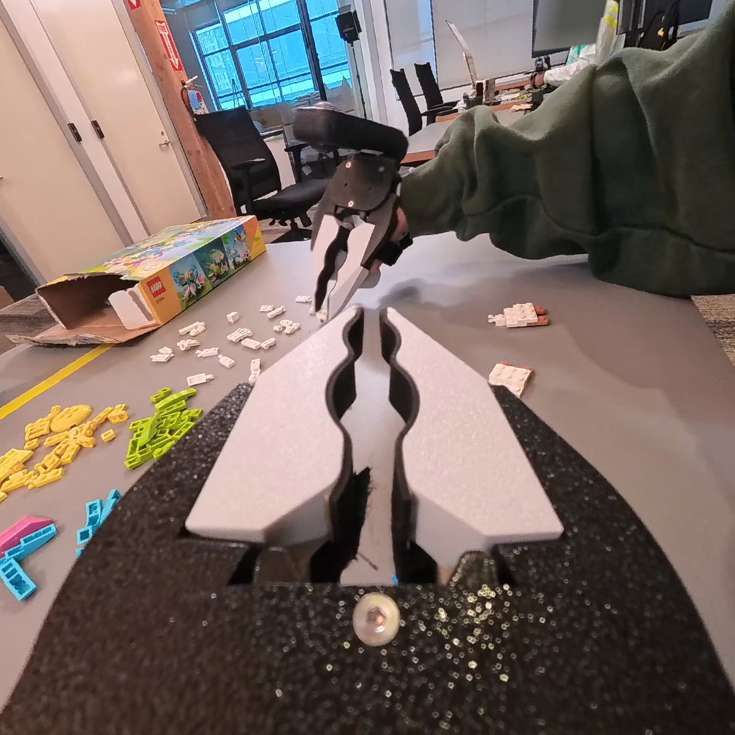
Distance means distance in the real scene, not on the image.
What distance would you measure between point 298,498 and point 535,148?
1.168ft

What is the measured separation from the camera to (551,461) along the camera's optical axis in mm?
77

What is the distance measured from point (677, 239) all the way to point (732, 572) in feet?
0.810

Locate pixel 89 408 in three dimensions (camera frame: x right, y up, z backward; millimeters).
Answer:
(-247, -34, -351)

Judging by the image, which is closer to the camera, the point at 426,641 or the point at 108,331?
the point at 426,641

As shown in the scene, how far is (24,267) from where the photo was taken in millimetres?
3273

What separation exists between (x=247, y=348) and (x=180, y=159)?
535.1cm

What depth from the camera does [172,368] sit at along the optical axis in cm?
38.9

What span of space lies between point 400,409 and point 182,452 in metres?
0.055

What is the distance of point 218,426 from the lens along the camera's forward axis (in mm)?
85

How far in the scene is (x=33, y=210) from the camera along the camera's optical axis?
3.308 meters

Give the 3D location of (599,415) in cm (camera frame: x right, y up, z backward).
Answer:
(14.0, -2.8, -23.4)

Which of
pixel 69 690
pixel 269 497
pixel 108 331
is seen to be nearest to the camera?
pixel 69 690

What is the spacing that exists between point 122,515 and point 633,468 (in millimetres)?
227

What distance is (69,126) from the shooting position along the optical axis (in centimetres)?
341.7

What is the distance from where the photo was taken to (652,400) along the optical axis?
9.29 inches

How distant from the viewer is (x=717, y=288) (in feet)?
0.958

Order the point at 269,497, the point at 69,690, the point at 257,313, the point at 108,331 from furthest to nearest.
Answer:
the point at 108,331 > the point at 257,313 > the point at 269,497 > the point at 69,690

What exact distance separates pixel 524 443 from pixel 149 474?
7.4cm

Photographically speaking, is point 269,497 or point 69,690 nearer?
point 69,690

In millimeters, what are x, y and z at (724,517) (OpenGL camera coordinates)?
(159, -66, -175)

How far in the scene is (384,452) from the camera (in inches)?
9.65

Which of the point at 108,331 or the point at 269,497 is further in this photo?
the point at 108,331
